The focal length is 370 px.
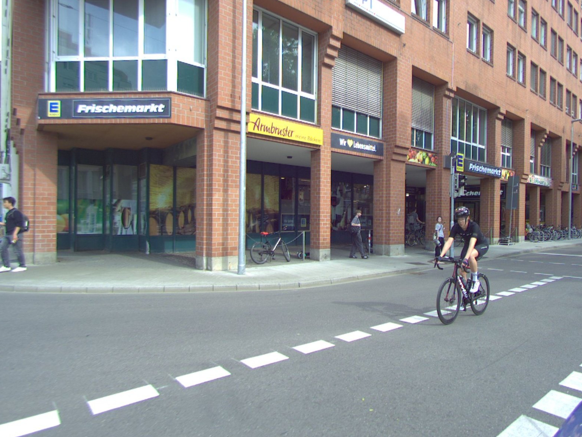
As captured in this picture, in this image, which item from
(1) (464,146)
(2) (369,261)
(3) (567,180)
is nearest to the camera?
(2) (369,261)

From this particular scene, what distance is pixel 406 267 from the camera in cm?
1145

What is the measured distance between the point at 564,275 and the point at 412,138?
7974mm

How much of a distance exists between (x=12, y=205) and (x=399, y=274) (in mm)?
10214

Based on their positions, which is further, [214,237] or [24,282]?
[214,237]

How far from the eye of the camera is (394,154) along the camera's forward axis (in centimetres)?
1413

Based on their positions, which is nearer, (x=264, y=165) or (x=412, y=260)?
(x=412, y=260)

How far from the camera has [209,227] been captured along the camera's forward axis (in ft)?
32.0

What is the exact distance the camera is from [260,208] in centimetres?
1545

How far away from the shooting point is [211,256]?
963cm

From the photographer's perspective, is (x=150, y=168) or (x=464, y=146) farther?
(x=464, y=146)

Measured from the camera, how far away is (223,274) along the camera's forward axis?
9.19 meters

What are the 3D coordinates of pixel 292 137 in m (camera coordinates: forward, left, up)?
(11.33, -0.06, 2.41)

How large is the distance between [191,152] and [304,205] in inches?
289

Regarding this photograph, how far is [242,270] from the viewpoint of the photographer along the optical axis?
933 cm

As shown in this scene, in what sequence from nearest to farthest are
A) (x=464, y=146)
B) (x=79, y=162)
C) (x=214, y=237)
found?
(x=214, y=237) → (x=79, y=162) → (x=464, y=146)

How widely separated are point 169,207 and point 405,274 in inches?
325

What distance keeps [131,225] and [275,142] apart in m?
6.04

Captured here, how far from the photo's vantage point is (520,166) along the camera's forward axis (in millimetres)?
22402

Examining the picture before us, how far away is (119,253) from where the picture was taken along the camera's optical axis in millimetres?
12614

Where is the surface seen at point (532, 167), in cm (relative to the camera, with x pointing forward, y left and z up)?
(2267, -1517, 307)

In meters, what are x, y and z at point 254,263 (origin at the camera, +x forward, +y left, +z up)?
(11.34, 1.13, -1.32)

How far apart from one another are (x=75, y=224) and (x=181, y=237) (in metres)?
3.57
